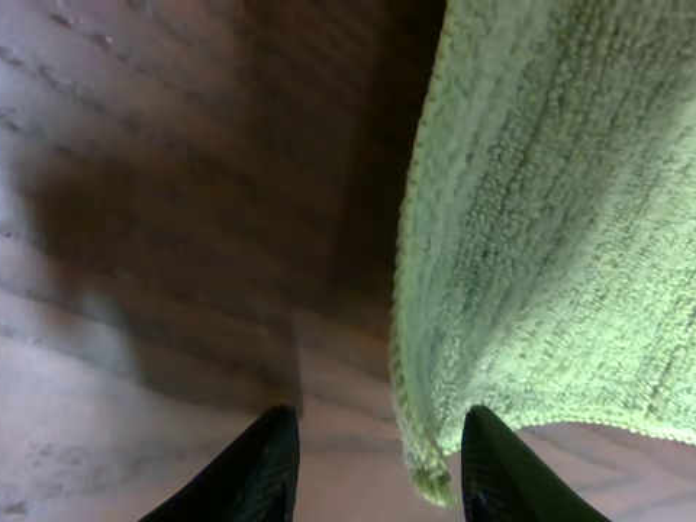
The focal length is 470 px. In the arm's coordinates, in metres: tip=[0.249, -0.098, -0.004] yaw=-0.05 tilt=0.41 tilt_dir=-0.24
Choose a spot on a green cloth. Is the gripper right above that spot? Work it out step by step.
Green cloth: at (615, 283)
Where the gripper would land: (348, 387)
Error right in the image ≈ 0.063 m
Error up in the image ≈ 0.018 m
Image right, in the arm's axes = (cos(yaw), sin(yaw)) = (cos(-0.05), sin(-0.05)) = (0.999, -0.050)
Image up, in the arm's axes = (-sin(yaw), cos(yaw)) = (0.050, 0.999)
Move = error right × image right + error up × image up = 0.063 × (0.999, -0.050) + 0.018 × (0.050, 0.999) = (0.064, 0.015) m
Target = tip + move = (0.249, -0.098) + (0.064, 0.015) = (0.313, -0.083) m
Length of the move = √(0.064² + 0.015²) = 0.066 m
Lined up (within 0.02 m)? 0.066 ≥ 0.02, so no
